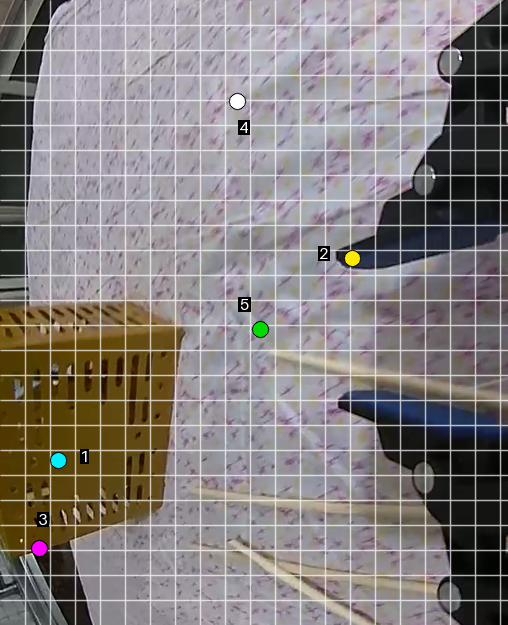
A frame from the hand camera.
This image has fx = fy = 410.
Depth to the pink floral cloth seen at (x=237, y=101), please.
About 21.2cm
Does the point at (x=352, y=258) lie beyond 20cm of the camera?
No
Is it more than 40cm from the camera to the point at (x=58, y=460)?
No
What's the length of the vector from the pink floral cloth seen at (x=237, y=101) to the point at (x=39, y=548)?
About 31.1cm
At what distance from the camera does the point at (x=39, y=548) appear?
About 21.5cm
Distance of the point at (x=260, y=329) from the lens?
About 21.5cm
